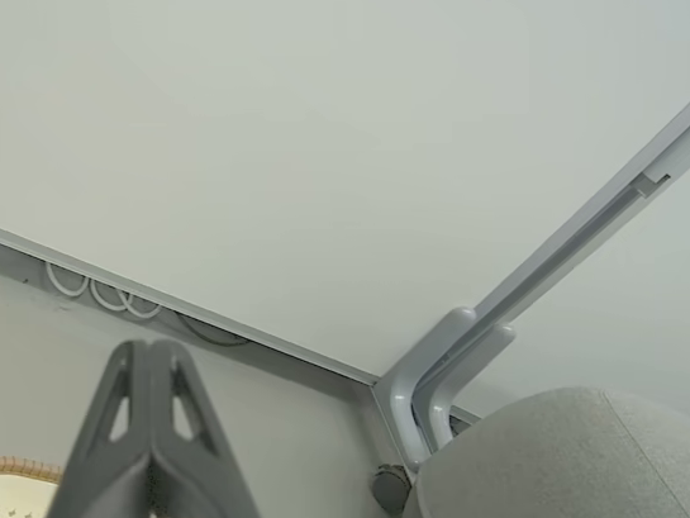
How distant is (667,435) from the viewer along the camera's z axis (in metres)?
0.642

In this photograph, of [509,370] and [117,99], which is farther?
[509,370]

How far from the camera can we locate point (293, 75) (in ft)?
2.175

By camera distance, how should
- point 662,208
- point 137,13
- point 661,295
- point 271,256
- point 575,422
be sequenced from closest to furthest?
point 137,13, point 575,422, point 271,256, point 662,208, point 661,295

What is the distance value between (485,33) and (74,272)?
0.569 meters

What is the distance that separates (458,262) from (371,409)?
0.317 metres

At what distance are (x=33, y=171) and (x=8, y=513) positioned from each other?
0.394 metres

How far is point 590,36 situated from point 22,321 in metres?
0.697

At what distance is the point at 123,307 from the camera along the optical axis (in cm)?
82.0

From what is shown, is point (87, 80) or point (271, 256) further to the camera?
point (271, 256)

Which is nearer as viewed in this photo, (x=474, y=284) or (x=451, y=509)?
(x=451, y=509)

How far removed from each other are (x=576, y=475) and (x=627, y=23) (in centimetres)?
45.2

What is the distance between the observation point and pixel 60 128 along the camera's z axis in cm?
62.4

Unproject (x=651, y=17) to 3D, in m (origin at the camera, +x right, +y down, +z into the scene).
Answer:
(0.296, -0.239, 0.733)

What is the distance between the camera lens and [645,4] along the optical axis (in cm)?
72.3

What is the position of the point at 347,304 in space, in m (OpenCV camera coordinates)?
(0.002, 0.062, 0.869)

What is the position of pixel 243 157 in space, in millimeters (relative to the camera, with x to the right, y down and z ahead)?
(-113, -114, 702)

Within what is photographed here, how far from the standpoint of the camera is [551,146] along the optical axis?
79.6cm

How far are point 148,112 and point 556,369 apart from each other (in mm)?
733

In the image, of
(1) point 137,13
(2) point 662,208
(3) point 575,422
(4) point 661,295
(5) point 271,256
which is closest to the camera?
(1) point 137,13

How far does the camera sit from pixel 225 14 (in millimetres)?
610

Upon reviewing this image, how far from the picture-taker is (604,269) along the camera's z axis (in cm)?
93.7

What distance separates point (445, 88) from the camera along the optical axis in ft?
2.357
